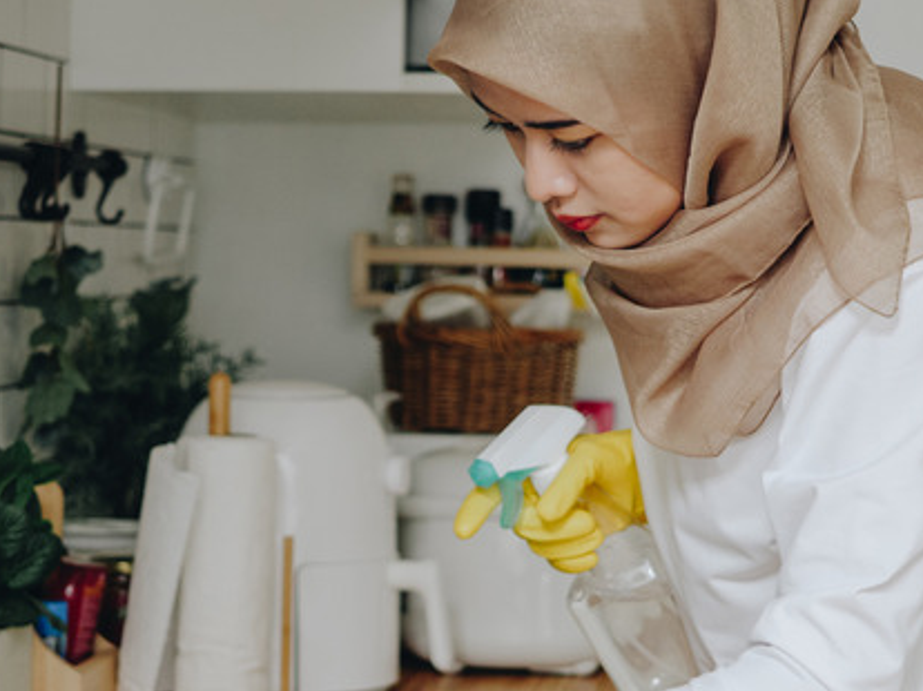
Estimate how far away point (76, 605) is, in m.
1.530
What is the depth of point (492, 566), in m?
1.761
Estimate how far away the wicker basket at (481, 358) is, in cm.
197.9
